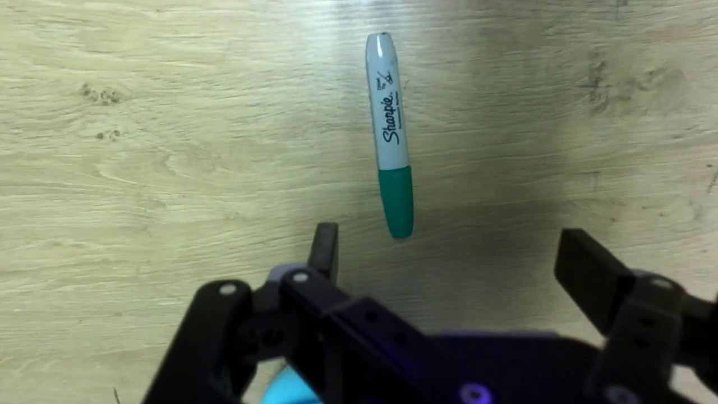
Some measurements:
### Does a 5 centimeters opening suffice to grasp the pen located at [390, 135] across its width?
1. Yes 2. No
1.

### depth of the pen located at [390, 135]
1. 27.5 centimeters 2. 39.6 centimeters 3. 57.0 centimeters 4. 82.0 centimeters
1.

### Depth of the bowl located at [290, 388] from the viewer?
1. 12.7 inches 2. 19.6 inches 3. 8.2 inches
1.

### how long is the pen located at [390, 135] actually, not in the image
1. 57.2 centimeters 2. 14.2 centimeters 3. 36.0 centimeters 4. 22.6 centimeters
2.

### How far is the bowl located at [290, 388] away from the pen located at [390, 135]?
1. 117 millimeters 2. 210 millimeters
2.

